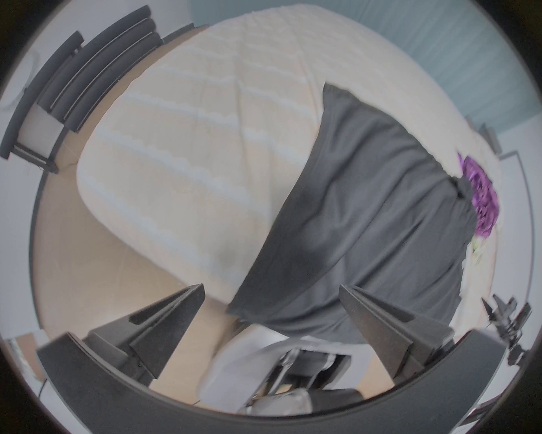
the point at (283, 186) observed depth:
15.7 centimetres
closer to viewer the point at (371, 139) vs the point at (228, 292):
the point at (228, 292)
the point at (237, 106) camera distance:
16.2 centimetres
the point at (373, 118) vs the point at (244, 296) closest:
the point at (244, 296)
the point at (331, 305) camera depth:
14.5 centimetres
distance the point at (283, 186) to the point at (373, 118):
20.2 centimetres
